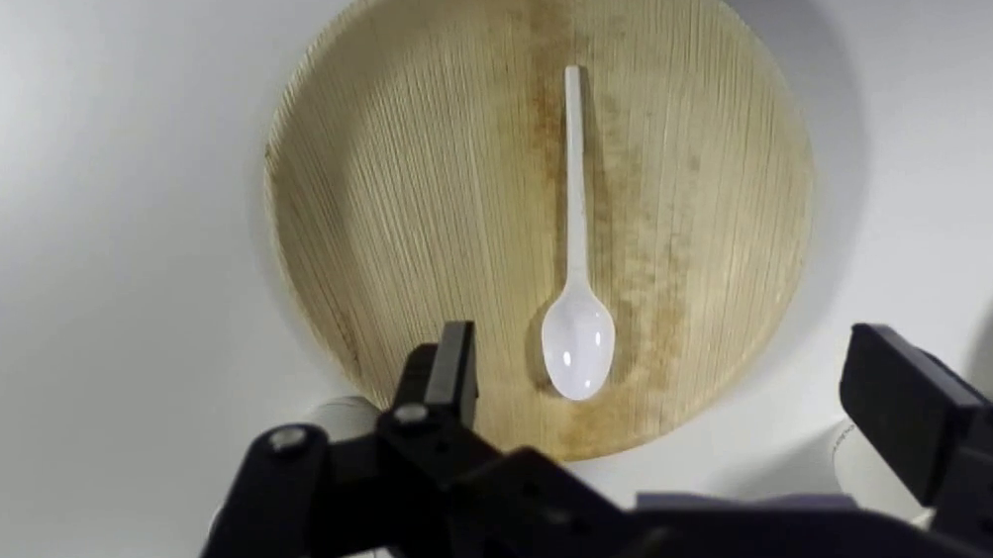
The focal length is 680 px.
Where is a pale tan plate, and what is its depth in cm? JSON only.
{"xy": [416, 145], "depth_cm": 32.3}
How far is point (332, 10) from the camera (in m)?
0.306
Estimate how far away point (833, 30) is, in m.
0.298
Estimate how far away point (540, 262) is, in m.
0.344
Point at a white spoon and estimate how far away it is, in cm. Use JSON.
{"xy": [578, 330], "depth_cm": 34.9}
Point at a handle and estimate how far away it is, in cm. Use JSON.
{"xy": [578, 261], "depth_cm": 33.8}
